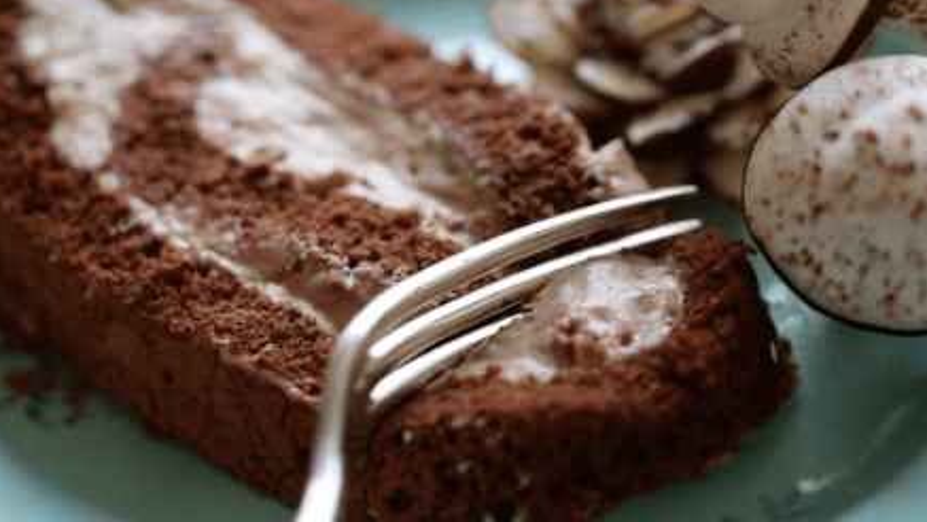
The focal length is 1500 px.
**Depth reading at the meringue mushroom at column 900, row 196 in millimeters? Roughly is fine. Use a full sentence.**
The z-distance from the camera to the meringue mushroom at column 900, row 196 is 146 mm.

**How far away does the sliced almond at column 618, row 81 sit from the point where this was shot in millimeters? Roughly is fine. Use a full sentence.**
Along the camera's viewing axis, the sliced almond at column 618, row 81 is 192 mm out.

